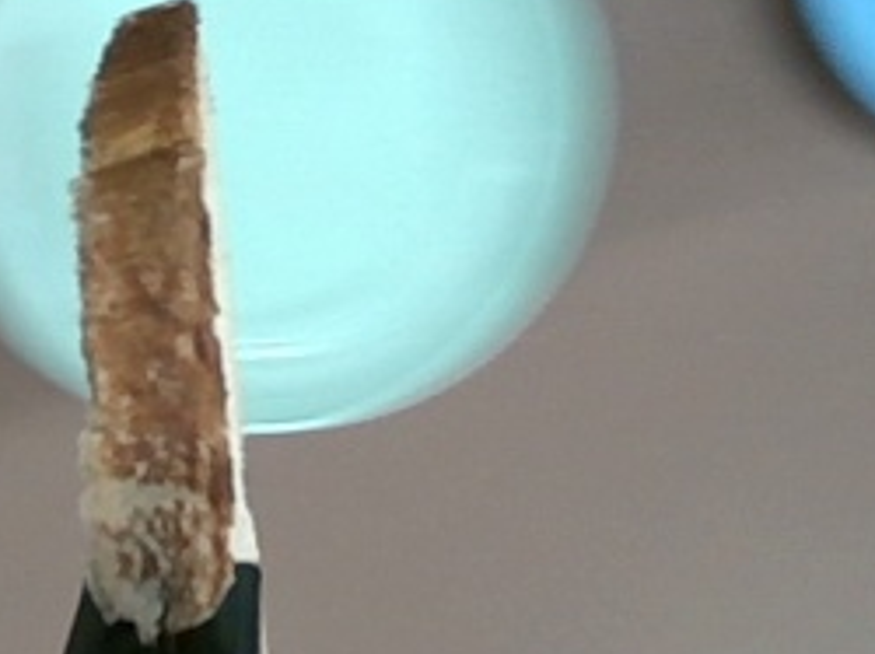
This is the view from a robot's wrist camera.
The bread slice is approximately 1.7 cm in width.
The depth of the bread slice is 14.5 cm.
